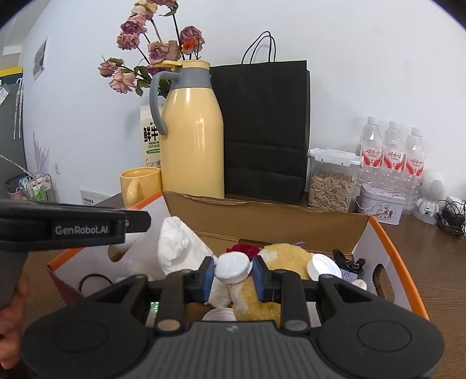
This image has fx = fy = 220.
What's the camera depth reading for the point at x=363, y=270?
229 mm
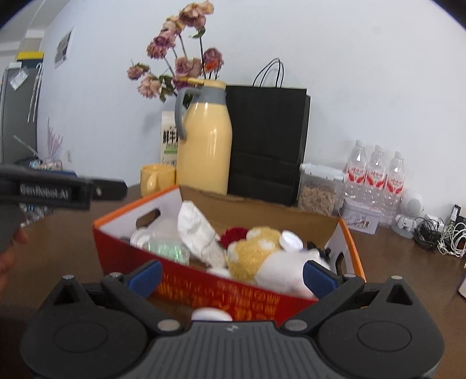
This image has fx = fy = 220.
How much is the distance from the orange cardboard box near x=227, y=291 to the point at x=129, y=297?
135 mm
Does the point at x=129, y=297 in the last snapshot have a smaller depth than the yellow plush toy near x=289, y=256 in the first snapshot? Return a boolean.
true
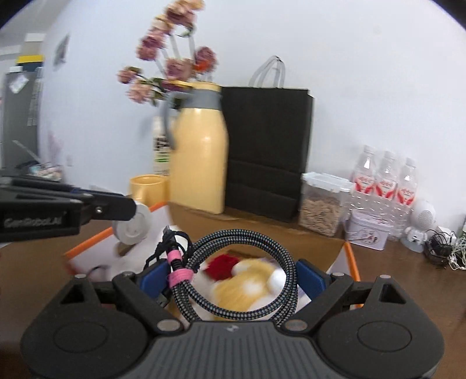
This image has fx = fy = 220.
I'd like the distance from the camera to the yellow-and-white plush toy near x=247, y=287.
195 mm
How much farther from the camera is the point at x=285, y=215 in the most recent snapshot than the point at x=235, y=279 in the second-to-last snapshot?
291 mm
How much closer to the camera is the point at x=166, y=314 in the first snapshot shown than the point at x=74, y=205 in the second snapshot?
58 mm
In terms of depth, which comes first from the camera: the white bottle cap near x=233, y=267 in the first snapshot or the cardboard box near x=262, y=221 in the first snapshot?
the white bottle cap
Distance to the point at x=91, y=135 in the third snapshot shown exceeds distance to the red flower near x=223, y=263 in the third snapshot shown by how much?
744 mm
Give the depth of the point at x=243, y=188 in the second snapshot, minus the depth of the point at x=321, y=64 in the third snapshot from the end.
191 mm
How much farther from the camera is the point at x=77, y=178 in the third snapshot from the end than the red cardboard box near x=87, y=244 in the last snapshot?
837 mm
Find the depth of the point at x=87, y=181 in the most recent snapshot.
1166 mm
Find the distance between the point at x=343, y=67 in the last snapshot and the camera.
439 mm
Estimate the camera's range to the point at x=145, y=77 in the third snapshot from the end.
498 mm
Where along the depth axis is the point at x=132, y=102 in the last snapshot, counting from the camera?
816 mm
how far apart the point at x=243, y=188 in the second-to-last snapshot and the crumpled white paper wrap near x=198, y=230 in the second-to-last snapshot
344 mm
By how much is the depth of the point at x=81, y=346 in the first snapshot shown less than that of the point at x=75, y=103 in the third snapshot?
1017 mm
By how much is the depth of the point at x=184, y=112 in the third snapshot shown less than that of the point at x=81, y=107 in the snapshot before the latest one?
639 mm
